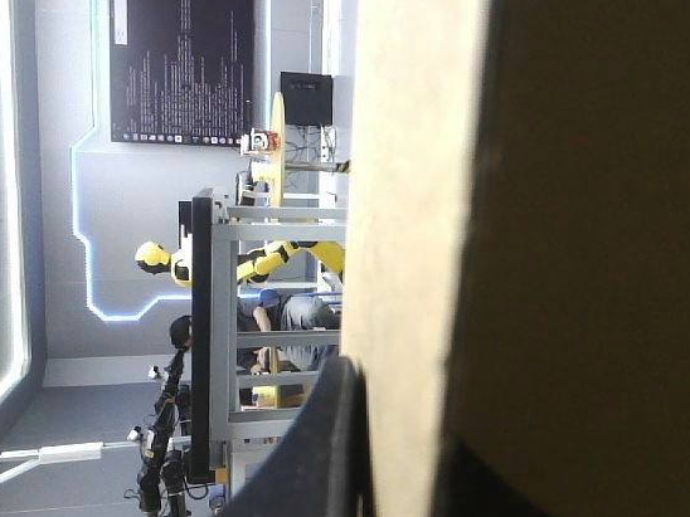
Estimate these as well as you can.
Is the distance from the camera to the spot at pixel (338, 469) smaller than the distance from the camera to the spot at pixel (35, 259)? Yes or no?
yes
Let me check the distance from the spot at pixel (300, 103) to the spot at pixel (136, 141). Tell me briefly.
The distance from the spot at pixel (300, 103) to the spot at pixel (136, 141) is 1.14 metres.
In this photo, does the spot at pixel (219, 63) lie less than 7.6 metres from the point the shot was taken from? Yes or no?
yes
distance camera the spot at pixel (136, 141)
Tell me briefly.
From the lens, the spot at pixel (136, 141) is about 4.17 metres away.
